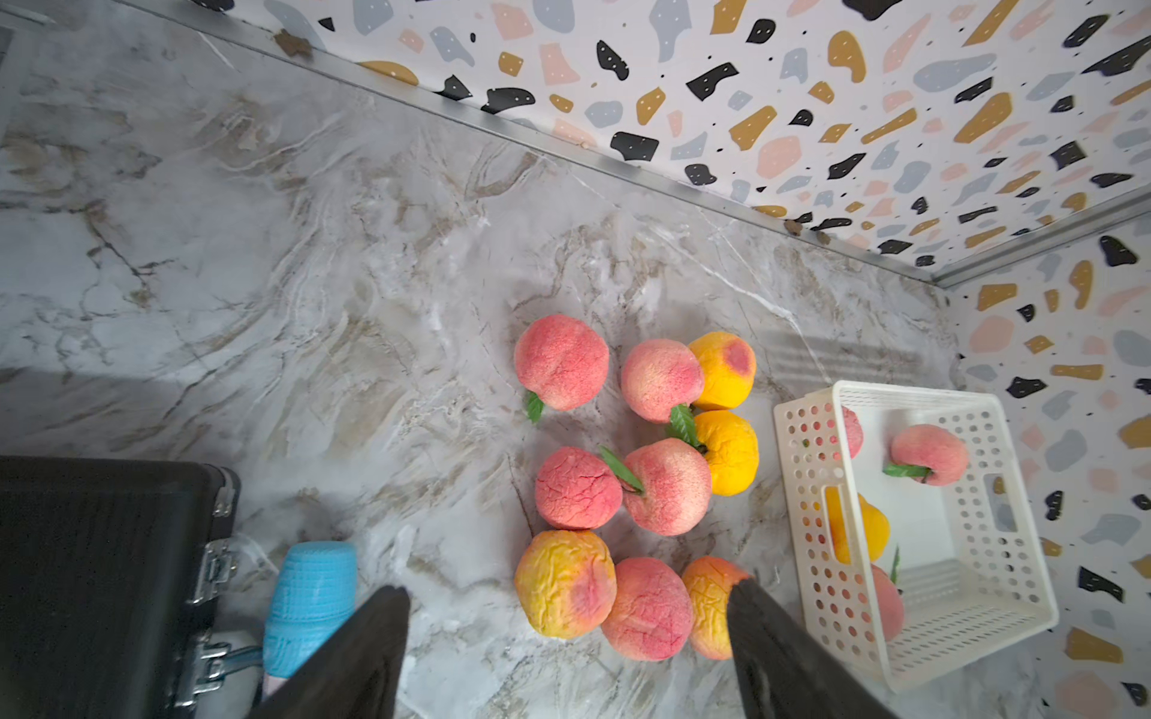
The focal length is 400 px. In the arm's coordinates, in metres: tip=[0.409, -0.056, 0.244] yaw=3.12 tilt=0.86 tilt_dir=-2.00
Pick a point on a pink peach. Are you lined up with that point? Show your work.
Pink peach: at (661, 380)
Going straight down, the gripper lands at: (436, 539)
Error right in the image ≈ 0.159 m
Error up in the image ≈ 0.113 m
Image right, in the arm's axes = (cos(yaw), sin(yaw)) = (cos(3.12), sin(3.12)) = (-1.000, 0.022)
Image up, in the arm's axes = (-sin(yaw), cos(yaw)) = (-0.022, -1.000)
Move = error right * image right + error up * image up = 0.159 * (-1.000, 0.022) + 0.113 * (-0.022, -1.000) = (-0.161, -0.110) m
Target = tip + move = (0.409, -0.056) + (-0.161, -0.110) = (0.248, -0.166) m
Length of the move = sqrt((-0.161)^2 + (-0.110)^2) = 0.195 m
Lined up (within 0.02 m)? 0.195 >= 0.02, so no
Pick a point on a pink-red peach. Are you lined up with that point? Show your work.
Pink-red peach: at (561, 350)
Going straight down, the gripper lands at: (436, 539)
Error right in the image ≈ 0.068 m
Error up in the image ≈ 0.125 m
Image right, in the arm's axes = (cos(yaw), sin(yaw)) = (cos(3.12), sin(3.12)) = (-1.000, 0.022)
Image up, in the arm's axes = (-sin(yaw), cos(yaw)) = (-0.022, -1.000)
Move = error right * image right + error up * image up = 0.068 * (-1.000, 0.022) + 0.125 * (-0.022, -1.000) = (-0.071, -0.124) m
Target = tip + move = (0.409, -0.056) + (-0.071, -0.124) = (0.338, -0.180) m
Length of the move = sqrt((-0.071)^2 + (-0.124)^2) = 0.143 m
Lined up (within 0.02 m)? 0.143 >= 0.02, so no
